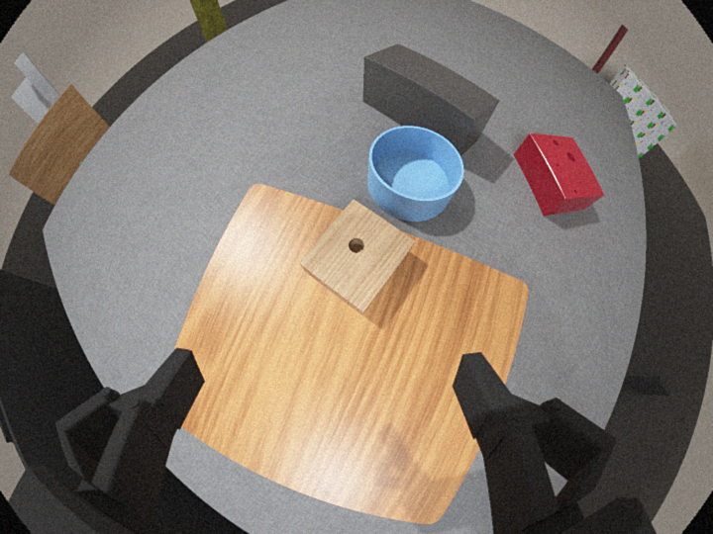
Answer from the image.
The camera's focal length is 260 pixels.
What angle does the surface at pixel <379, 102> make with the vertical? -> Around 0°.
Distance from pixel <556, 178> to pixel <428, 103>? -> Around 183 mm.
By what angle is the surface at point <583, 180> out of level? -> Around 0°.
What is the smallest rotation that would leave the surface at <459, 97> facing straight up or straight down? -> Around 0°.
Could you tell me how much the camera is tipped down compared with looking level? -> Around 75°.
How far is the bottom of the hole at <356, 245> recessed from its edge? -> Around 14 mm.
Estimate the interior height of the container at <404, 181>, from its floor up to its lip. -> Around 43 mm.
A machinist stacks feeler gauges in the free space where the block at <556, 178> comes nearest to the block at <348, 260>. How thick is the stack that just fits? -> Around 206 mm.
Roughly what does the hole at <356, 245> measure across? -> Around 14 mm.
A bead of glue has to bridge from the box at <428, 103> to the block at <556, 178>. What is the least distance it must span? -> Around 60 mm.
